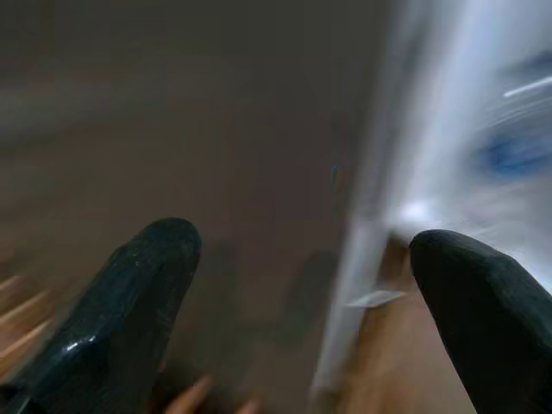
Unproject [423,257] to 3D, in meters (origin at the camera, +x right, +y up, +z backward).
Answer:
(0.039, -0.014, -0.095)

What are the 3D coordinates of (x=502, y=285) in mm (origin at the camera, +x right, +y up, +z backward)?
(42, -15, -66)

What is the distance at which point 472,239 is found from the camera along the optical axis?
0.280ft

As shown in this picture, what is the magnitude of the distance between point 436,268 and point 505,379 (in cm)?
3.0

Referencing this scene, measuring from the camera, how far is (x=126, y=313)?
0.198ft

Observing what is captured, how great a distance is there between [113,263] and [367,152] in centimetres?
13.0

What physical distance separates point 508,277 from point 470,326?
0.53 inches

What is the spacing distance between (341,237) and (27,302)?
1.173 feet

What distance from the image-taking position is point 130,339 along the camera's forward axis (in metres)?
0.062

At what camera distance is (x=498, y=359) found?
0.211 ft

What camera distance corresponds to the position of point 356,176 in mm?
176

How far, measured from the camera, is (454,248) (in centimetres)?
8.3

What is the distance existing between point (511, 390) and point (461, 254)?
0.092ft

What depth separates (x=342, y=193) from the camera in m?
0.183

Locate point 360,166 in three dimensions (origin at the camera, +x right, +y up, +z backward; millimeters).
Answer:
(41, 20, -173)

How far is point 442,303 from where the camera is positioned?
0.085 meters

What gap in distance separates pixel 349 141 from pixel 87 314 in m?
0.137

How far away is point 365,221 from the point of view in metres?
0.190
